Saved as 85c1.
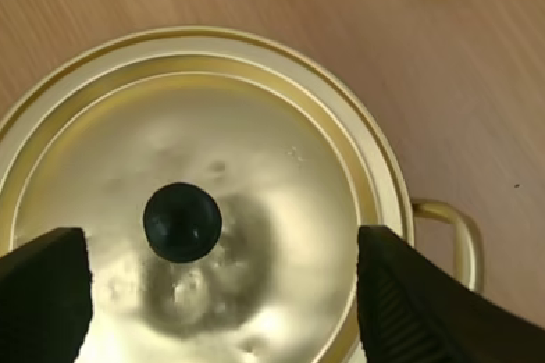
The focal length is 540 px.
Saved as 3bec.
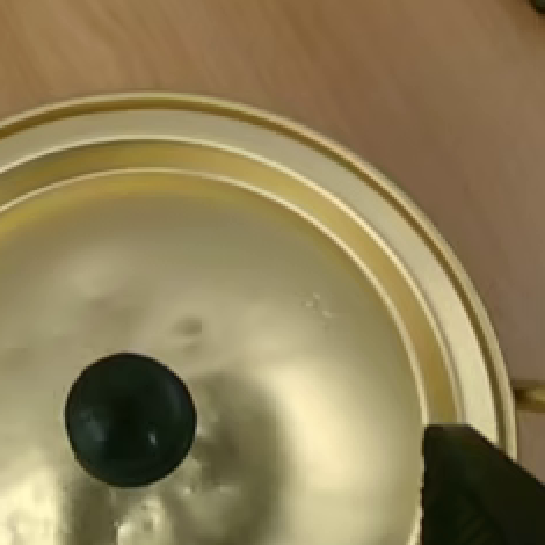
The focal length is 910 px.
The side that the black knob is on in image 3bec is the left.
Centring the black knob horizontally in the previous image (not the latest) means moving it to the right.
